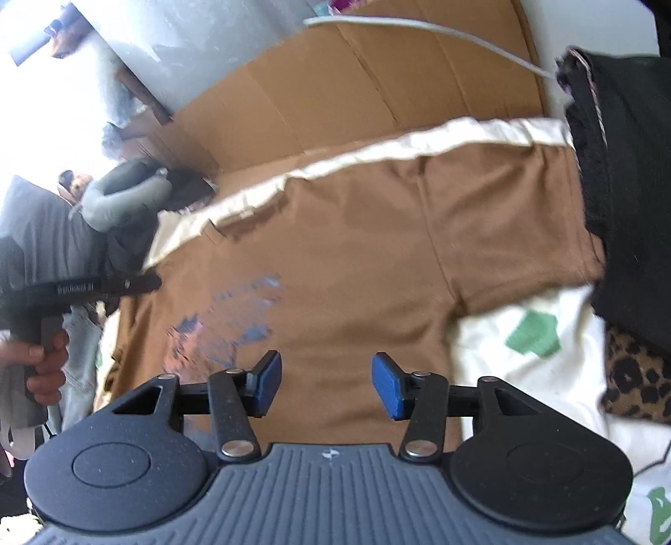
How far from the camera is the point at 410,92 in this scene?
0.376 m

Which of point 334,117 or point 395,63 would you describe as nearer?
point 395,63

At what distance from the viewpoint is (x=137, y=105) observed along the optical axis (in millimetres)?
587

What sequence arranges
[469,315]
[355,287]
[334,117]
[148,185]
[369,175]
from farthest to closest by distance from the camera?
[148,185], [334,117], [369,175], [355,287], [469,315]

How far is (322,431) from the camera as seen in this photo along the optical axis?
0.233 meters

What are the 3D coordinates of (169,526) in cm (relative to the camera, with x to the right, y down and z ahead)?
(-2.6, 3.7, 3.2)

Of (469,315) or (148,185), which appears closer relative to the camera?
(469,315)

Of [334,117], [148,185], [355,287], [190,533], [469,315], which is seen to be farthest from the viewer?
[148,185]

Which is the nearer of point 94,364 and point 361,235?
point 361,235

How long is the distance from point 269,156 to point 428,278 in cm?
51.9

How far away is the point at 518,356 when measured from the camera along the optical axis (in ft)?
0.625

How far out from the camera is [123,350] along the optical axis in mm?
458

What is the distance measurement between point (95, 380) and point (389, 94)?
2.483 ft

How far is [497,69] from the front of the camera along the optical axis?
11.02 inches

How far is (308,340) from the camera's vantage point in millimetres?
290

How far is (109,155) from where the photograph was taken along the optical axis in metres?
0.683

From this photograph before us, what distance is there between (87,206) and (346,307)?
74.7cm

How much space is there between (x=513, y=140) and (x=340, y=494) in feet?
1.227

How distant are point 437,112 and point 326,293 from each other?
31.2 centimetres

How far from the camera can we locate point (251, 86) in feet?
1.556

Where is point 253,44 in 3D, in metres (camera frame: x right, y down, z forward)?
(-0.149, -0.439, 0.426)

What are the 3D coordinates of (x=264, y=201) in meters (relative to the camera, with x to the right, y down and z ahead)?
(-0.119, -0.142, 0.496)

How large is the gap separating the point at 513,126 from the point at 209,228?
0.503 m
